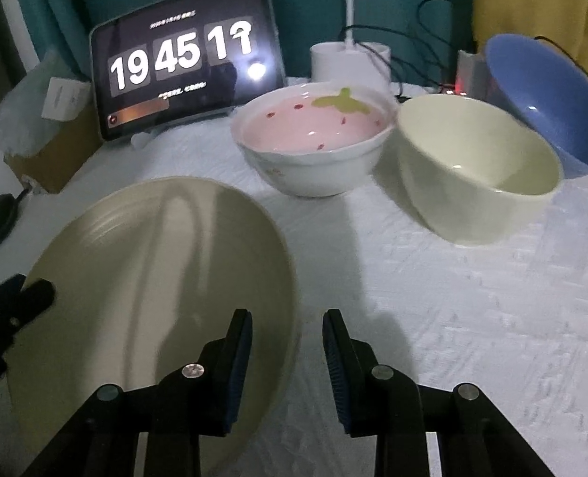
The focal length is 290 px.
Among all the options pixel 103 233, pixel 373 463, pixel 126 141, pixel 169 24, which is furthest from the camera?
pixel 126 141

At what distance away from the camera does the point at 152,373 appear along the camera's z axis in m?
0.129

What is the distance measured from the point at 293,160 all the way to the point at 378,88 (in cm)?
20.6

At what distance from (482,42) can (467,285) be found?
12.21 inches

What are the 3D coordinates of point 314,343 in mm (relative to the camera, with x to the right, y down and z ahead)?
(11, 55, 145)

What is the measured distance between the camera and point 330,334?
0.102 metres

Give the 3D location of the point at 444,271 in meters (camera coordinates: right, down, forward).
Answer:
(0.093, 0.020, 0.162)

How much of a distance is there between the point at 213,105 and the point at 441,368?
13.14 inches

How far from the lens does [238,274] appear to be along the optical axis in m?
0.150

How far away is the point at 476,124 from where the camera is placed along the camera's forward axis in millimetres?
181

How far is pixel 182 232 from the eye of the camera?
0.566ft

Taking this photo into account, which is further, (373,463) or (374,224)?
(374,224)

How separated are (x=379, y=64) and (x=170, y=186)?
254mm

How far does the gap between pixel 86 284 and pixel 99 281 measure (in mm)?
10

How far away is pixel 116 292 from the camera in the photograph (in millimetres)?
160

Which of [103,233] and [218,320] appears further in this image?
[103,233]

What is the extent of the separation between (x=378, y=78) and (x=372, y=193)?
0.543ft

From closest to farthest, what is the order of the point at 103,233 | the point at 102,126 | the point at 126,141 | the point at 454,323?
the point at 454,323
the point at 103,233
the point at 102,126
the point at 126,141

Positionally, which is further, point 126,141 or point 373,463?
point 126,141

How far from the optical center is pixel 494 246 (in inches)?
6.60

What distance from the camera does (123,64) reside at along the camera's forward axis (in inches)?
10.66

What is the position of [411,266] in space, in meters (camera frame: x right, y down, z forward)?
(0.072, 0.017, 0.168)

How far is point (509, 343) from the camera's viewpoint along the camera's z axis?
124 mm
